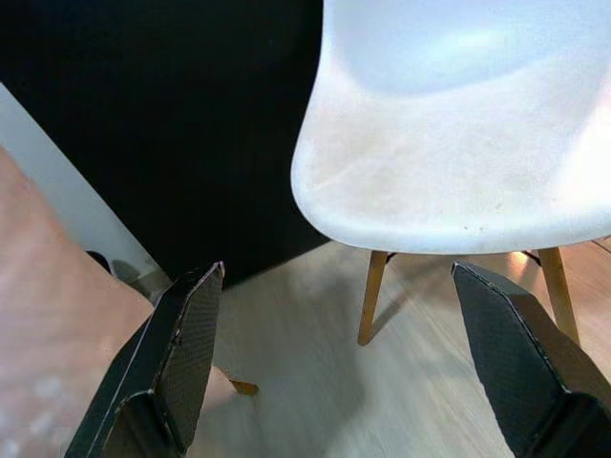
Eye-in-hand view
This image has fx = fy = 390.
Question: In this image, is the bare seat @ (459, 161) over 30 cm away from the camera? (Y/N)
Answer: Y

Question: Is pixel (486, 245) or pixel (396, 386) the nearer one?
Answer: Pixel (486, 245)

Question: how far is the bare seat @ (459, 161) from pixel (396, 386) in real life
Answer: 43.9 cm

Question: Depth of pixel (452, 131) from the viewer?
Answer: 52.1 cm

Question: which one is more distant pixel (389, 216) or pixel (161, 329)
Answer: Pixel (389, 216)

